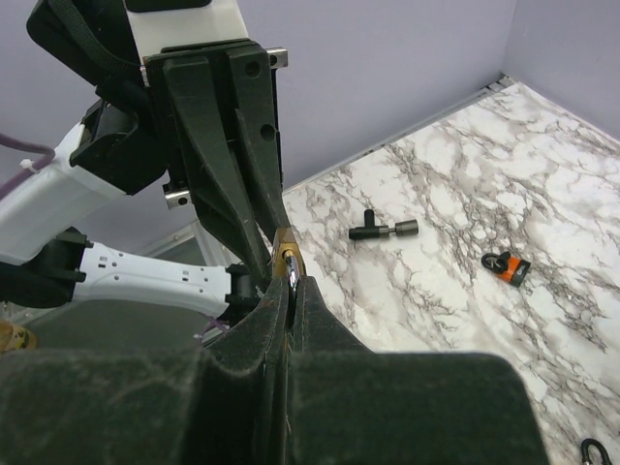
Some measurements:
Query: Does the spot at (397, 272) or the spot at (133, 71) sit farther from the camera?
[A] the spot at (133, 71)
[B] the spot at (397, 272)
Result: [B] the spot at (397, 272)
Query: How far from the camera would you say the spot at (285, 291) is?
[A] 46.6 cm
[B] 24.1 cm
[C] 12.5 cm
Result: [C] 12.5 cm
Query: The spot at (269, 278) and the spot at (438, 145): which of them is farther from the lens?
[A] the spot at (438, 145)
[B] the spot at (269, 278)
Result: [A] the spot at (438, 145)
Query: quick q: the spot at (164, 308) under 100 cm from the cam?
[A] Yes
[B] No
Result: [A] Yes
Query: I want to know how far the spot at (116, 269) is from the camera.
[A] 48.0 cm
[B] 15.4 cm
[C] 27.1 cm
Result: [A] 48.0 cm
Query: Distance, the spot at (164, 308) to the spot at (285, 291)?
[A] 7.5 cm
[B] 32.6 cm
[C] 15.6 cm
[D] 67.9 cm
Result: [D] 67.9 cm
